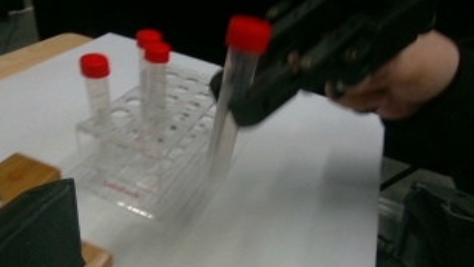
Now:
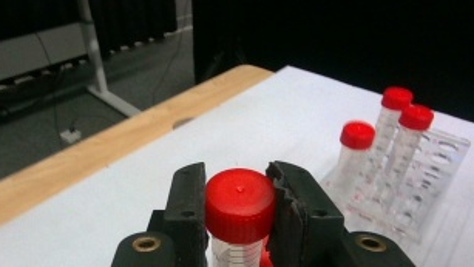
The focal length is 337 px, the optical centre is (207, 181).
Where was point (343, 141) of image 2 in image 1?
[84, 71]
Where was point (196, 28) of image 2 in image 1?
[37, 5]
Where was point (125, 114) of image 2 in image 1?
out of view
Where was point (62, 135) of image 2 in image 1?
out of view
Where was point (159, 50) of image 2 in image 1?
[5, 29]
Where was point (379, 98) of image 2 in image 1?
[189, 60]
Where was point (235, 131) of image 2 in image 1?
[39, 93]
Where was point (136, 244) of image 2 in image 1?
on the gripper
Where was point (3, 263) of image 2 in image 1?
out of view
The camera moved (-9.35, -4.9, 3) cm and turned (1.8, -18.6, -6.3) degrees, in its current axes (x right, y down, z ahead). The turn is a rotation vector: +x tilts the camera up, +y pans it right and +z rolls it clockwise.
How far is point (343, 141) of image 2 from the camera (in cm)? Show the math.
Same point in image 1: (84, 71)
Lens distortion: small
Without the rotation = (84, 71) rotated by (-1.8, 18.6, 6.3) degrees = (210, 82)
Shift in x = 210 - 343 = -133 px
Pixels from centre = 210 - 207 = 3 px
Depth = (focal length × move right - pixels from centre × move ahead) / shift = (337 × (-9.35) - 3 × 3) / (-133) = (-3150.95 - 9) / (-133) = -3159.95 / (-133) = 23.8 cm
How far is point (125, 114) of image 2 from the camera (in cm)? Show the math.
Same point in image 1: out of view, so can't triangulate
Depth by eye ≈ 166.9 cm
